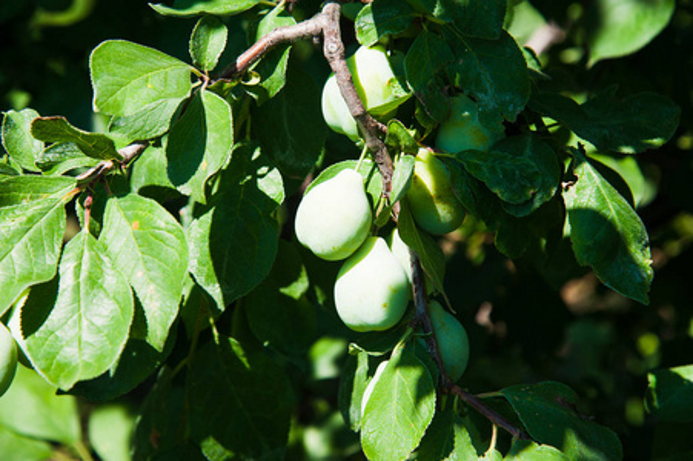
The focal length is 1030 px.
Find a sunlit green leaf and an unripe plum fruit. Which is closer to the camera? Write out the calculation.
Sunlit green leaf: pixel (79, 315), depth: about 35.6 cm
Unripe plum fruit: pixel (366, 88), depth: about 40.3 cm
Depths: 35.6 < 40.3
Answer: sunlit green leaf
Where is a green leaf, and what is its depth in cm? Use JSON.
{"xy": [237, 228], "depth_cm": 41.6}
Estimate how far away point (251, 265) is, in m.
0.41
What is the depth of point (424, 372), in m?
0.38
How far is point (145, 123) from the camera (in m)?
0.39
